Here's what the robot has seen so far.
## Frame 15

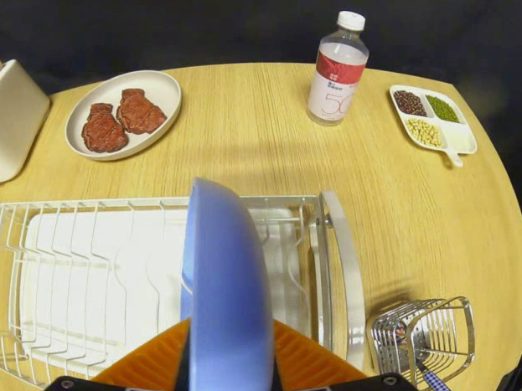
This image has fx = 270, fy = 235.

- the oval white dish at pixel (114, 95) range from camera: 388 millimeters
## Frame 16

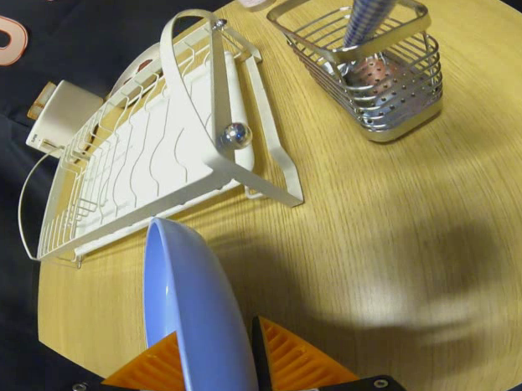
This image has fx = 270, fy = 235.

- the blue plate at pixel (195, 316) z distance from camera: 86 millimeters
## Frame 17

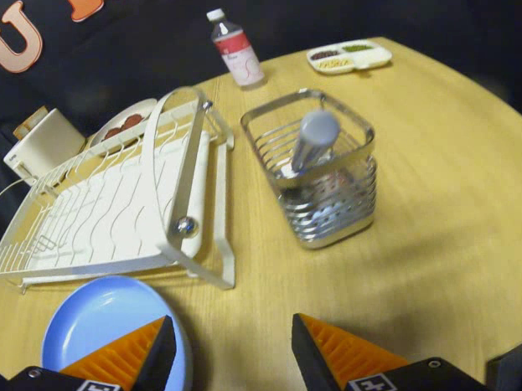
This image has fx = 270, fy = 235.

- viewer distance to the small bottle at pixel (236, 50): 400 millimeters
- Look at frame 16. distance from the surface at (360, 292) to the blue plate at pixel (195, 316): 103 millimeters
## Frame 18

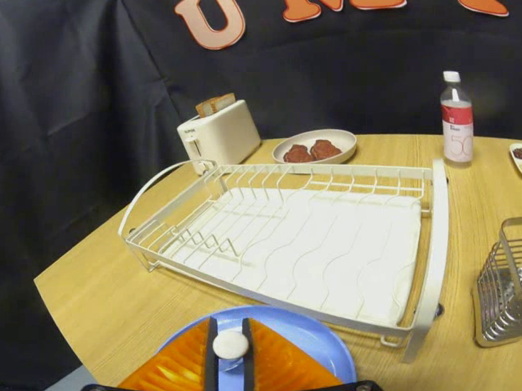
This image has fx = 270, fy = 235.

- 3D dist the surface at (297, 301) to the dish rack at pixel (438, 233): 169 millimeters
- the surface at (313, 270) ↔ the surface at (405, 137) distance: 469 millimeters
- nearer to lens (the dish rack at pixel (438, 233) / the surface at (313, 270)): the dish rack at pixel (438, 233)
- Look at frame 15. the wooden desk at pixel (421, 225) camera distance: 300 millimeters
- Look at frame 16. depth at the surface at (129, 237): 308 millimeters
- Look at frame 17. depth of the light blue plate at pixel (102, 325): 204 millimeters
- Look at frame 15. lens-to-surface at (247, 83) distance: 409 millimeters
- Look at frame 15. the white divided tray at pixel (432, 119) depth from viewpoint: 367 millimeters
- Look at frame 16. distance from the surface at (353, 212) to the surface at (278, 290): 78 millimeters
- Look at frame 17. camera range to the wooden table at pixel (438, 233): 174 millimeters
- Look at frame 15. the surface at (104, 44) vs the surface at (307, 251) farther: the surface at (104, 44)
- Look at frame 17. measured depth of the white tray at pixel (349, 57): 414 millimeters
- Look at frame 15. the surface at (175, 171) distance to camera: 333 millimeters
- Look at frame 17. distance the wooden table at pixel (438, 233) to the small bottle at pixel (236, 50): 418 millimeters
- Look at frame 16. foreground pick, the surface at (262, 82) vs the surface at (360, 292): the surface at (360, 292)
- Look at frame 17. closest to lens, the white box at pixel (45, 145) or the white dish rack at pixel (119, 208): the white dish rack
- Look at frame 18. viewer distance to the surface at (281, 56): 693 millimeters
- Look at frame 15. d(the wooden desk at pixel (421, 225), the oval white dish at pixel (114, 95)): 512 millimeters
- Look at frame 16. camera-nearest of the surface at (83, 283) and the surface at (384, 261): the surface at (384, 261)
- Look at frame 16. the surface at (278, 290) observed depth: 177 millimeters
